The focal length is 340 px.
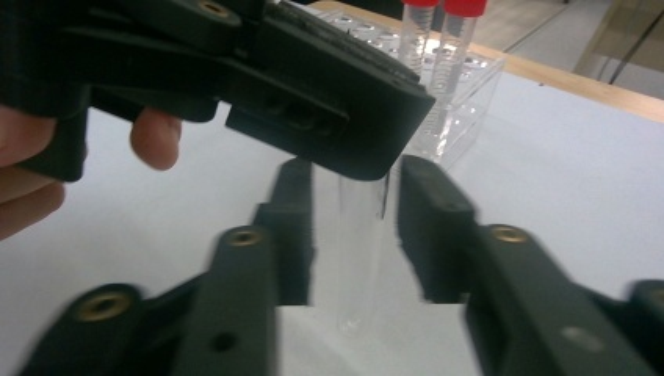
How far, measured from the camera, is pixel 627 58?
45.45 inches

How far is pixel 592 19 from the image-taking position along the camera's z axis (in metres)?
2.462

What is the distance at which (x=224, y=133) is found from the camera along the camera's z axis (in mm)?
292

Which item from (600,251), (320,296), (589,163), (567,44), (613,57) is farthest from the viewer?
(567,44)

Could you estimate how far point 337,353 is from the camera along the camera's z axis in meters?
0.169

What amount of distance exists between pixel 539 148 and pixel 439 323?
0.190 meters

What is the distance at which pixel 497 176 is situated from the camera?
260 millimetres

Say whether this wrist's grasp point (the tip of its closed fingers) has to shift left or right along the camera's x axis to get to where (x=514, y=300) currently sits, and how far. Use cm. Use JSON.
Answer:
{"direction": "right", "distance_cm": 2.0}

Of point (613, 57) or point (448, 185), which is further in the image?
point (613, 57)

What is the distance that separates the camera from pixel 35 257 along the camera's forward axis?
20.3 cm

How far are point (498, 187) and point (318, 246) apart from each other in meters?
0.143

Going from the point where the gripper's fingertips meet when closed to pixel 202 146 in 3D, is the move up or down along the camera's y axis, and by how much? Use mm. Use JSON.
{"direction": "up", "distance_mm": 40}

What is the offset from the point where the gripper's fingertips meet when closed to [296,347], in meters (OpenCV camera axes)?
(-0.026, 0.073, 0.058)

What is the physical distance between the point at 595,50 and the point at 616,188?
4.411 ft

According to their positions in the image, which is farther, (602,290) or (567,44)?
(567,44)

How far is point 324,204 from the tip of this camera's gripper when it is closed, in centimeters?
12.7

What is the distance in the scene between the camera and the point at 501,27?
7.571 feet

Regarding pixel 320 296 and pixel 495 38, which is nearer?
pixel 320 296

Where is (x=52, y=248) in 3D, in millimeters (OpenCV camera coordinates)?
(-172, 37, 208)

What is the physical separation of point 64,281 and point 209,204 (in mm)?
90

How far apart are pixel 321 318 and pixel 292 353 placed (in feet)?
0.075

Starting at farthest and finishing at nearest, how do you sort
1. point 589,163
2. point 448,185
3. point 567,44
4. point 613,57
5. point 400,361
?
1. point 567,44
2. point 613,57
3. point 589,163
4. point 400,361
5. point 448,185

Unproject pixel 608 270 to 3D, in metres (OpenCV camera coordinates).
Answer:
(0.167, 0.050, 0.204)

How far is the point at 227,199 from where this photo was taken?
0.784 ft

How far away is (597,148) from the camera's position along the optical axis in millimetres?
286

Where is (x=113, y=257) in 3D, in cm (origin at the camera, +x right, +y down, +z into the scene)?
(-13.2, 4.2, 20.4)

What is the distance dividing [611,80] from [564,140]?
4.200 feet
